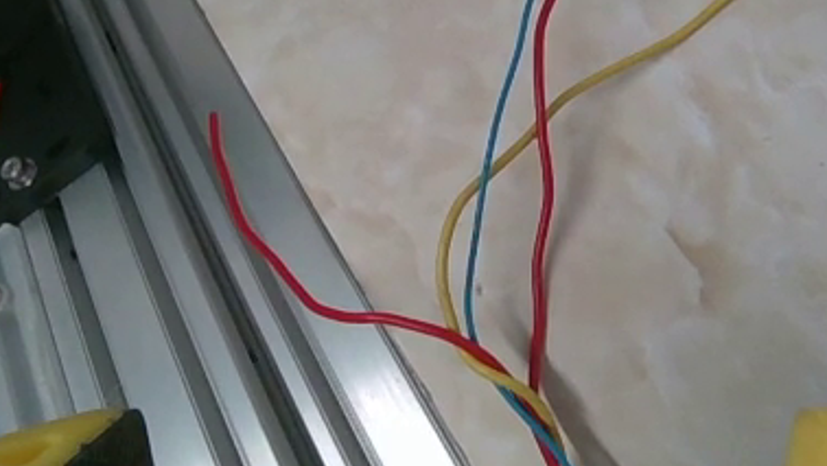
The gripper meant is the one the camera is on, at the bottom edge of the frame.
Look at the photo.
Is the aluminium rail located at (180, 252) less than 13 centimetres from the gripper's fingertips? Answer yes or no.
No
